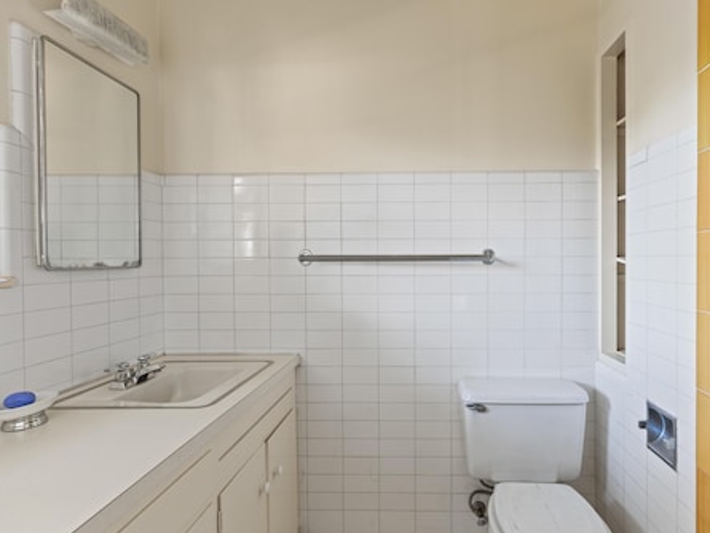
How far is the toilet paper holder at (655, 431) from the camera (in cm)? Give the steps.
Edge pixels: (647, 401), (675, 470)
Actual span ≈ 22.7 cm
Span in the image = √((675 - 647)² + (470 - 401)²) = 74 px
Focal length ≈ 500 px
Distance = focal length · actual span / span in the image = 500 · 22.7 / 74 = 153.4 cm
